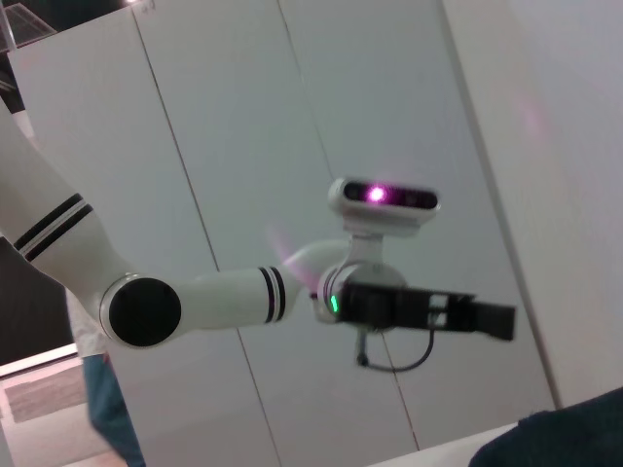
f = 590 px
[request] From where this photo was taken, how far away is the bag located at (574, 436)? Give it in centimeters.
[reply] 37.3 cm
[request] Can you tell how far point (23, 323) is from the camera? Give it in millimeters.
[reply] 3846 mm
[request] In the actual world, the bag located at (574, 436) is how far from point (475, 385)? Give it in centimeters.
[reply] 120.7 cm
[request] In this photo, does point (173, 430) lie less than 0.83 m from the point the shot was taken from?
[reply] No
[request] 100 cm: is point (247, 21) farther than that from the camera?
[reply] Yes
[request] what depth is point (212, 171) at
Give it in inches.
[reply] 62.2 in
